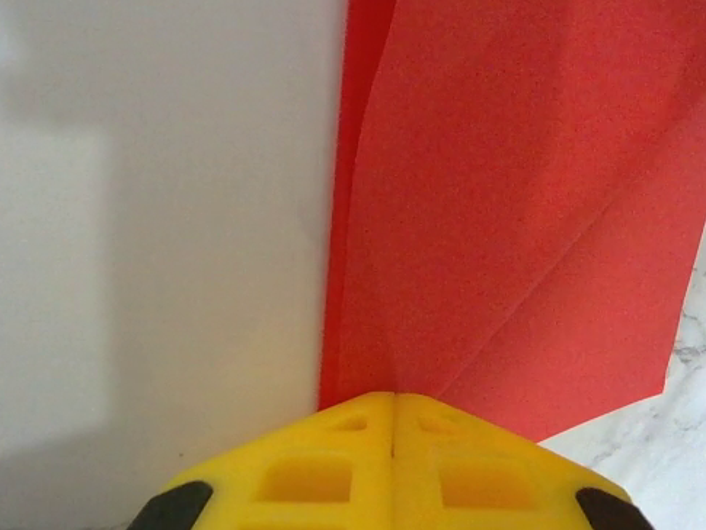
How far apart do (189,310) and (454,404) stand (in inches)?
2.05

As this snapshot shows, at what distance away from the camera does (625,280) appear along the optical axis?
0.12 metres

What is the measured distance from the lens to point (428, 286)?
0.288 ft

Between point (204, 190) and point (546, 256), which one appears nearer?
point (204, 190)

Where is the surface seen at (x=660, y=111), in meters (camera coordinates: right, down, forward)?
(0.058, -0.029, 0.103)

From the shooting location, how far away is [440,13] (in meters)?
0.07

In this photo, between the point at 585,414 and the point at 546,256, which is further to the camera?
the point at 585,414

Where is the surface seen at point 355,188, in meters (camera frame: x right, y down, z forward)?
(0.000, -0.010, 0.075)

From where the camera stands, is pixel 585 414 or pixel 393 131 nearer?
pixel 393 131

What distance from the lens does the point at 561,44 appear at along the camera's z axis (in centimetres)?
8.5

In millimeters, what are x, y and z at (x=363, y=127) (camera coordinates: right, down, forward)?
(1, -18, 73)

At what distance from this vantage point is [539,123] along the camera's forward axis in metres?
0.09

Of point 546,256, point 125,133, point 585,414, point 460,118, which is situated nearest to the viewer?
point 125,133

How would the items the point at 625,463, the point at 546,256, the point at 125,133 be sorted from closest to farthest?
the point at 125,133, the point at 546,256, the point at 625,463

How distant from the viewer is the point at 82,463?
0.07 m

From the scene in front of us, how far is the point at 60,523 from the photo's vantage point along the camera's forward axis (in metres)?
0.07

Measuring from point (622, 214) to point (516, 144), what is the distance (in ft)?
0.12

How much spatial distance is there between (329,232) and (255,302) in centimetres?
1.3

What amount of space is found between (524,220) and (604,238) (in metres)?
0.02

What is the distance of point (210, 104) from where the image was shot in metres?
0.06

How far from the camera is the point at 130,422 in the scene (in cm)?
7.1

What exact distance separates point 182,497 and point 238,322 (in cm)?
2.1
